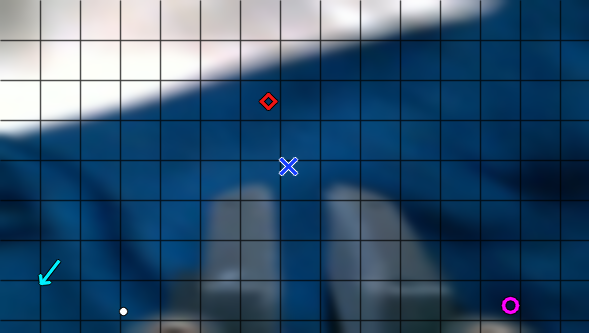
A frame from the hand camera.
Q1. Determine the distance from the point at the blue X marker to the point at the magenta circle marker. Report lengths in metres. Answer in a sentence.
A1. The point at the magenta circle marker lies at a distance from the point at the blue X marker of about 0.076 m.

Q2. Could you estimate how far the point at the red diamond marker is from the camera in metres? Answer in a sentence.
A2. In this image, the depth of the point at the red diamond marker is roughly 0.214 m.

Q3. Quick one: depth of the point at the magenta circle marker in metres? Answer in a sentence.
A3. From the lens, the point at the magenta circle marker is about 0.167 m away.

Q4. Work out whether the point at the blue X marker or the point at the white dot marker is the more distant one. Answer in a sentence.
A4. Between the point at the blue X marker and the point at the white dot marker, the object deeper in the scene is the point at the blue X marker.

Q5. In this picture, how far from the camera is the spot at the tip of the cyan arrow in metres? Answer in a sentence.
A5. Looking through the camera, the spot at the tip of the cyan arrow is about 0.170 m away.

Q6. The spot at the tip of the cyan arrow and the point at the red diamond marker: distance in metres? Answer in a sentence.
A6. The estimated distance from the point at the red diamond marker to the spot at the tip of the cyan arrow is 0.095 m.

